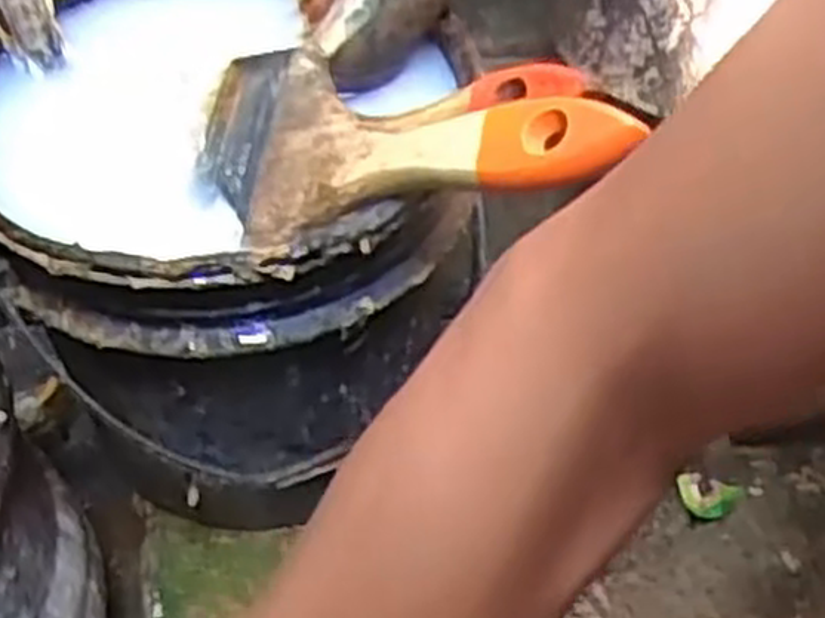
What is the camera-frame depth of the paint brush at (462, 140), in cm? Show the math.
Opposite edges: (230, 207), (649, 120)
True size parallel to the image plane ≈ 14.2 cm
Size in the image = √((649 − 230)² + (207 − 120)²) = 428 px
Focal length ≈ 1110 px
Distance from the camera = focal length × true size ÷ size in the image = 1110 × 14.2 ÷ 428 = 36.8 cm
